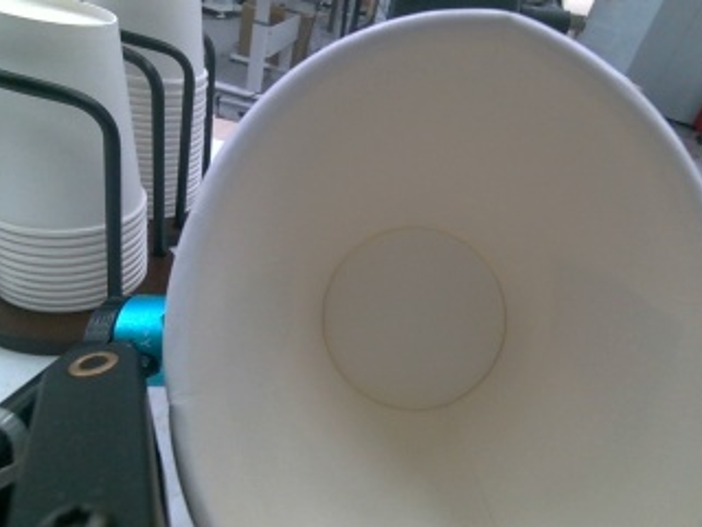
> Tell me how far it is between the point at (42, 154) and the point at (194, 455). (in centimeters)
About 19.3 centimetres
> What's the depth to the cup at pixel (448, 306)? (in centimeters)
About 12.3 centimetres
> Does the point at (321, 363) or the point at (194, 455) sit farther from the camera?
The point at (321, 363)
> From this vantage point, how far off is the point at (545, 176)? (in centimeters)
About 8.4 centimetres
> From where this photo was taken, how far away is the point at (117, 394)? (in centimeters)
About 6.5 centimetres
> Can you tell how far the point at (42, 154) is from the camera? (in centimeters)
About 21.1 centimetres
